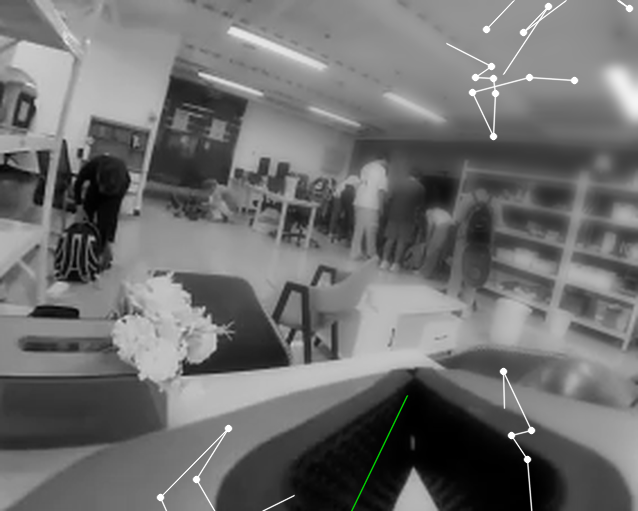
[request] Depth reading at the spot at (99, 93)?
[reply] The depth is 4.34 m.
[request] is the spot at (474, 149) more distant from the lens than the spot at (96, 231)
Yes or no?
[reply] Yes.
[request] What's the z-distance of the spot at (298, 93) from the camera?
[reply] Roughly 5.04 m.
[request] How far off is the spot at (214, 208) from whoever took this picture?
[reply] Approximately 5.36 m.
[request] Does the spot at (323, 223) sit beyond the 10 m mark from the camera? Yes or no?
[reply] No.
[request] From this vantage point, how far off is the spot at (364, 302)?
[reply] Roughly 2.11 m from the viewpoint.
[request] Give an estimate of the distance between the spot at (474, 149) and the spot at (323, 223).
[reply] My estimate is 2.69 m.
